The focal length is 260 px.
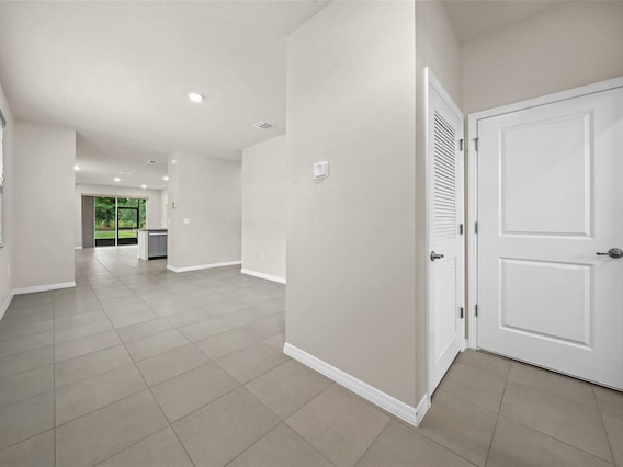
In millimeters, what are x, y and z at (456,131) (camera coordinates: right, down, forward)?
(1186, -833, 2089)

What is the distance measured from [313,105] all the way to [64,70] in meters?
2.81

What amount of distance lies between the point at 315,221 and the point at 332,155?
0.49 metres

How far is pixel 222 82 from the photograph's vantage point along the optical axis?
9.98 ft

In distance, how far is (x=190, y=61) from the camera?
8.71 feet

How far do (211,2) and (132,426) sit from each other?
2774mm

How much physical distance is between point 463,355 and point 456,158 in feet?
5.29

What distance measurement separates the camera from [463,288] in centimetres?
217

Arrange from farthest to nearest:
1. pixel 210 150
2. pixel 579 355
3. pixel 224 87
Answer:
pixel 210 150, pixel 224 87, pixel 579 355

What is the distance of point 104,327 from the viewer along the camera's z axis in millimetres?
2837

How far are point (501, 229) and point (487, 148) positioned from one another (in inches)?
26.3

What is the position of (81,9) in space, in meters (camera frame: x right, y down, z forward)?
(-1.70, -1.67, 2.02)

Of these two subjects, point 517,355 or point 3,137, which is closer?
point 517,355

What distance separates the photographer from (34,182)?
428 centimetres

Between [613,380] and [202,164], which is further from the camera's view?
[202,164]

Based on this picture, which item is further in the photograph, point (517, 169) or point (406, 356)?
point (517, 169)

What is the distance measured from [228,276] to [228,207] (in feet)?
6.93

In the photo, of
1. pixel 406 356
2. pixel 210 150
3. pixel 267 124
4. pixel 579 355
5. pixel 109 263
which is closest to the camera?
pixel 406 356

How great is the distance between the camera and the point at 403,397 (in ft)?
4.81

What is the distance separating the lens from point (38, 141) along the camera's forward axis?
4.31 meters

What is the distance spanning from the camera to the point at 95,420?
4.93 feet

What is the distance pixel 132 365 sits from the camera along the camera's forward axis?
2065 mm

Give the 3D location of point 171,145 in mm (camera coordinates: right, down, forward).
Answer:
(-2861, -1827, 5539)
